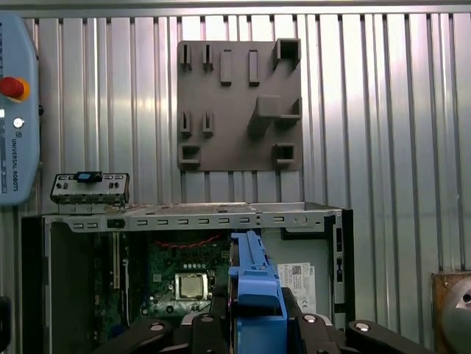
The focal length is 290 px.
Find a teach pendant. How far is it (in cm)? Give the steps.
Pixel: (14, 110)
Edge pixels: (20, 17), (20, 203)
Size in pixels = 203 - 17 = 186 px
Real size: about 28.4 cm
Distance from the camera = focal length * real size / size in pixels = 290 * 28.4 / 186 = 44.3 cm
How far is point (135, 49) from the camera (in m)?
0.49
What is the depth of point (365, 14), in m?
0.51
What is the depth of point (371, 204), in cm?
49.7
